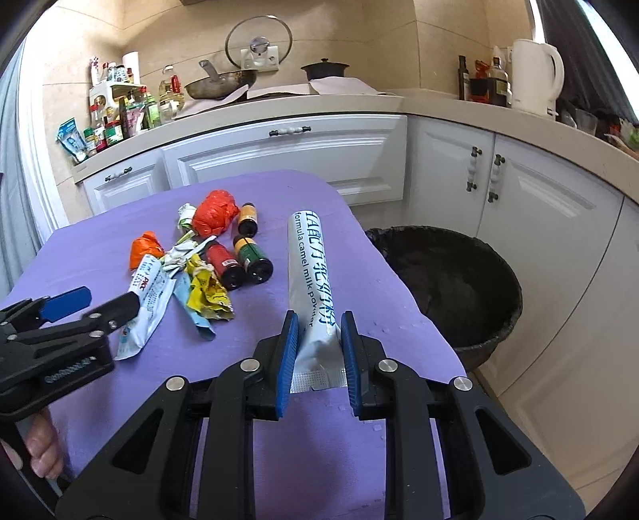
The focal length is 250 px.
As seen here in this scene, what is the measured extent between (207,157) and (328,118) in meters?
0.367

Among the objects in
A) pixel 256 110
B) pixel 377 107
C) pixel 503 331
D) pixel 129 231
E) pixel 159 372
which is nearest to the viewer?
pixel 159 372

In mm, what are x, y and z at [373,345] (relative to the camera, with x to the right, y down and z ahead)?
(21, 35, 92)

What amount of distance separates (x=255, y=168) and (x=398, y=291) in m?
0.614

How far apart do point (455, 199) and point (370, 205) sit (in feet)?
1.106

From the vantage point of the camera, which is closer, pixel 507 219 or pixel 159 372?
pixel 159 372

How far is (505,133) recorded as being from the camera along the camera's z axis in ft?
1.157

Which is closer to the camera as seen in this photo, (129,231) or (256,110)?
(129,231)

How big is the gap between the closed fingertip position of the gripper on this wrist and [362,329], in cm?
4.1

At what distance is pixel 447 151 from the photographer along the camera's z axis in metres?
0.584

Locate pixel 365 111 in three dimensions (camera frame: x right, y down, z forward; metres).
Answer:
(0.141, -0.458, 0.664)

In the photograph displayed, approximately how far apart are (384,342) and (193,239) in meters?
0.254

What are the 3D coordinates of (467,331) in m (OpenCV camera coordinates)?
(0.253, 0.125, 0.355)

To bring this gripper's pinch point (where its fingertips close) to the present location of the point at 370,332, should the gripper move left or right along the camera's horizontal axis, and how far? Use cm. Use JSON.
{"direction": "right", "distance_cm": 3.2}

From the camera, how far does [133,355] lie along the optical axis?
127 mm

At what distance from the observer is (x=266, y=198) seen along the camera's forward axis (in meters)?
0.368

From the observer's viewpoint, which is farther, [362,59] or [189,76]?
[362,59]

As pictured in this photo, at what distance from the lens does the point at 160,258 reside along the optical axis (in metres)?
0.223

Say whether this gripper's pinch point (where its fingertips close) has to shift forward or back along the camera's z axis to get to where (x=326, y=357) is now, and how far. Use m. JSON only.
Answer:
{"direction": "back", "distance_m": 0.024}

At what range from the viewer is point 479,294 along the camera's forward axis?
1.184ft

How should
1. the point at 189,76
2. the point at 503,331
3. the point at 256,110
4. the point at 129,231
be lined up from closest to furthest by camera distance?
the point at 503,331, the point at 129,231, the point at 256,110, the point at 189,76

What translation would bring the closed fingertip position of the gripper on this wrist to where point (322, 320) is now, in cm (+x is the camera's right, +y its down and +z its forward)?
(0.0, -0.8, -1.9)

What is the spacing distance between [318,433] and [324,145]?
0.712 m

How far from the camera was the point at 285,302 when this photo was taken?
18.5 centimetres

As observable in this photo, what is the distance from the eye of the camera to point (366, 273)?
205 mm

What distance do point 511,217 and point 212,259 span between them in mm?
577

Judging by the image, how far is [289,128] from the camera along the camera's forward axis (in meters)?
0.613
